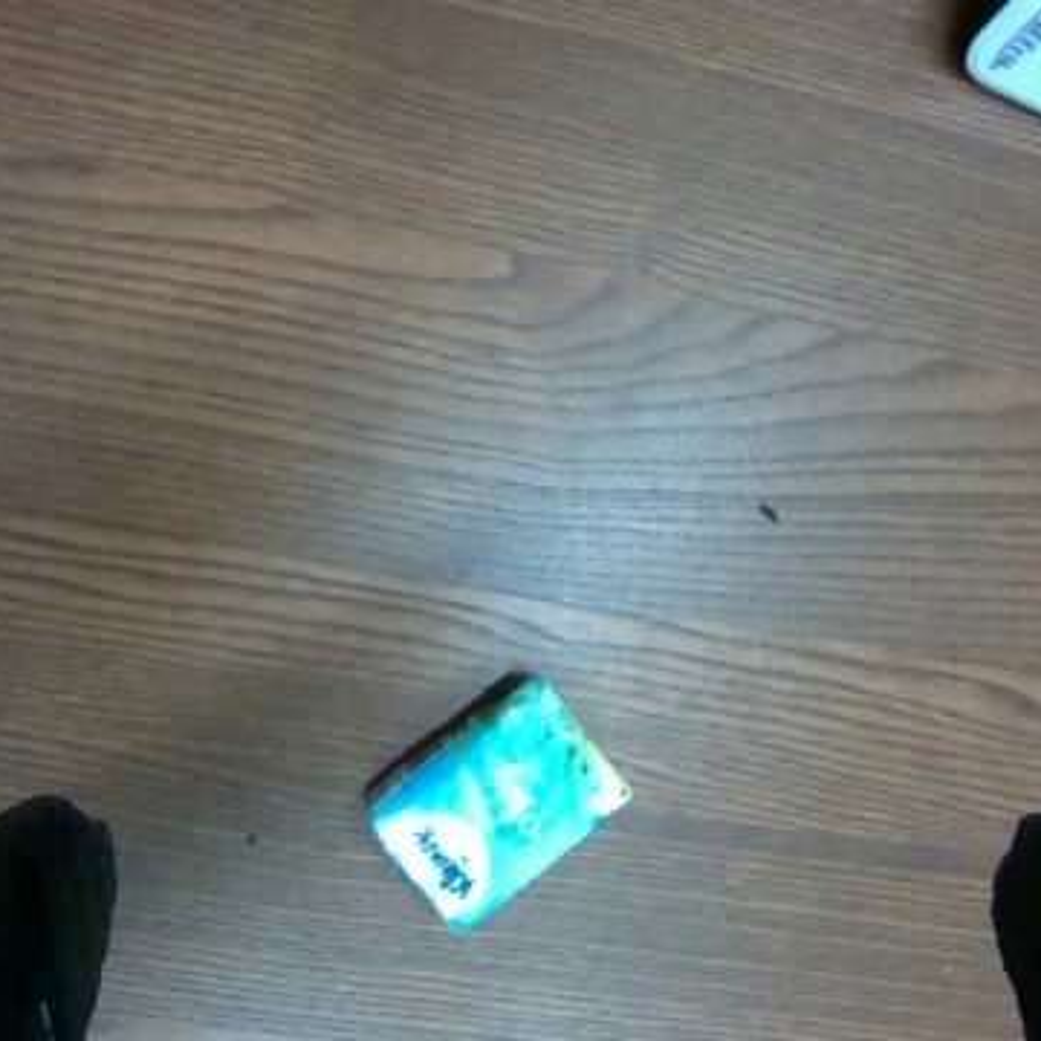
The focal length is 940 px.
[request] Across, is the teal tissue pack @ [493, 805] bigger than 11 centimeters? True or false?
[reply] false
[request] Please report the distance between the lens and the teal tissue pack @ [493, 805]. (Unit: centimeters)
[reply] 31.0
